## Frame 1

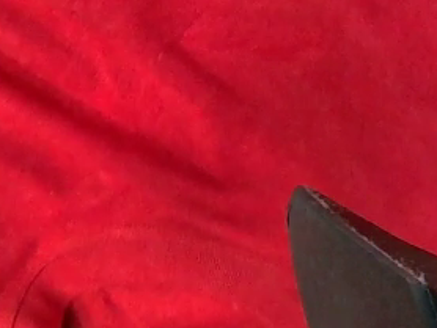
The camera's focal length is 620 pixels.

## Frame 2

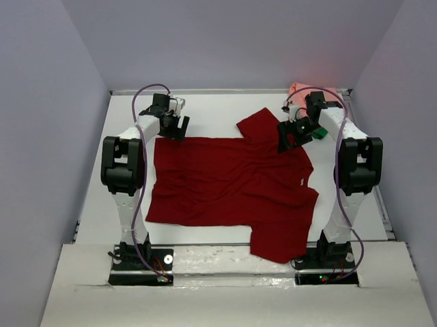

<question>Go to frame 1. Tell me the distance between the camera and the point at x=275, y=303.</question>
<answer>Approximately 23.1 centimeters.</answer>
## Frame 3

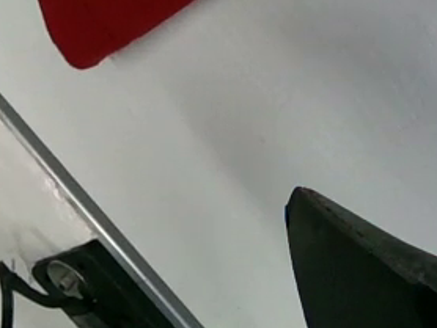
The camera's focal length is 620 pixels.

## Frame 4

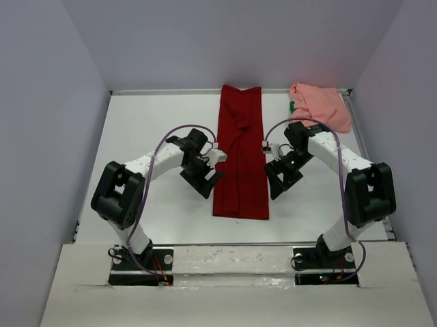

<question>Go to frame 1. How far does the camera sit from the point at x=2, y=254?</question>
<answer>Roughly 24.0 centimeters.</answer>
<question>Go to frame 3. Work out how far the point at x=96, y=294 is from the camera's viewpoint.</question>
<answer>Depth: 37.3 centimeters.</answer>
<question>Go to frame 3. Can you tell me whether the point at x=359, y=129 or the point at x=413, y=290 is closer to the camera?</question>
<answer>The point at x=413, y=290 is closer to the camera.</answer>
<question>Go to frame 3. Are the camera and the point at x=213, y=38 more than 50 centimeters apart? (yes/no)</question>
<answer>no</answer>
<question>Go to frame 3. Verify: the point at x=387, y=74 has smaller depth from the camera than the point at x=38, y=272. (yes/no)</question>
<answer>yes</answer>
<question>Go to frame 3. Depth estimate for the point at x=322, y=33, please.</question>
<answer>Maybe 19.7 centimeters.</answer>
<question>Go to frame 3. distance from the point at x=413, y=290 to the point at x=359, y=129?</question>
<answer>That's roughly 12.8 centimeters.</answer>
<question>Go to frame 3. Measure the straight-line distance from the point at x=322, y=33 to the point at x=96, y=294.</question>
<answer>Close to 23.7 centimeters.</answer>
